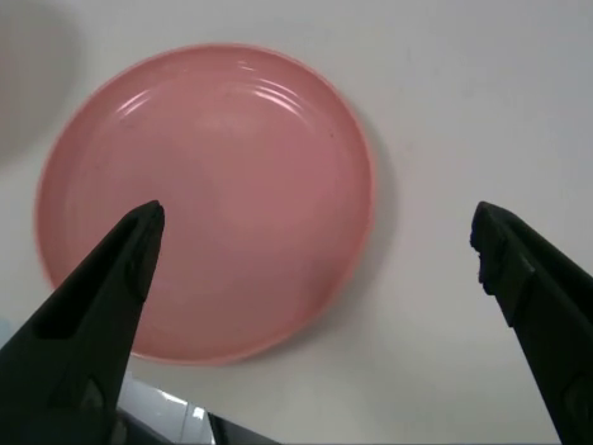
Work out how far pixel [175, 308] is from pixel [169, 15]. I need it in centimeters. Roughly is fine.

Roughly 19 cm

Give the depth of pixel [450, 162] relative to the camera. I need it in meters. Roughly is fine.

Roughly 0.22 m

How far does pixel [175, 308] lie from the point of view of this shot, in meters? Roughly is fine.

Roughly 0.21 m

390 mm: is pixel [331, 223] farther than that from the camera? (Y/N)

N

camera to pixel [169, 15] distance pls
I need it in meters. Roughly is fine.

Roughly 0.27 m

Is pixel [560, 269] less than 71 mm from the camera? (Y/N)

N

